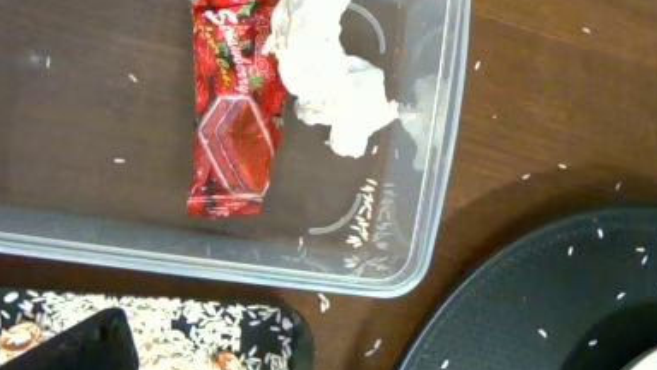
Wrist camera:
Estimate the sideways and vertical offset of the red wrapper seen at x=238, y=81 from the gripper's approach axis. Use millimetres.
You'd move 99mm left and 40mm down.
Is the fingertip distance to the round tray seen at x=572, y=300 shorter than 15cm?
No
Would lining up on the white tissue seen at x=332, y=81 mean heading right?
No
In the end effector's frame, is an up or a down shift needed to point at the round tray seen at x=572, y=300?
It's down in the gripper's frame.
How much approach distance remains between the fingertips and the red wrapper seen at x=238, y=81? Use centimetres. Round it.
It's 24cm.
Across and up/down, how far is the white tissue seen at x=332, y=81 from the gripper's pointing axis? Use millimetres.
Move the gripper 44mm left and 40mm down.
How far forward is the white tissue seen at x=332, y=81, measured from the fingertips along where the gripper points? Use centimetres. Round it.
Estimated 24cm.
